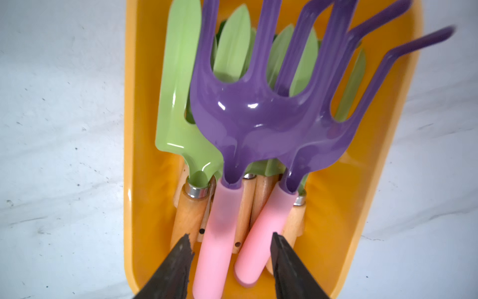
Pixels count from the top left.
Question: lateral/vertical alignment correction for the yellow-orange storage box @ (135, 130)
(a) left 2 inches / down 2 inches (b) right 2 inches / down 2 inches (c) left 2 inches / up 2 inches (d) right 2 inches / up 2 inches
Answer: c

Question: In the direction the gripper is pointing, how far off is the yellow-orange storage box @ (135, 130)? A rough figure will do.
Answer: 1 inch

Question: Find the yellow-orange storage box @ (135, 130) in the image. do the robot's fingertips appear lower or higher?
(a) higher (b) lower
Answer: b

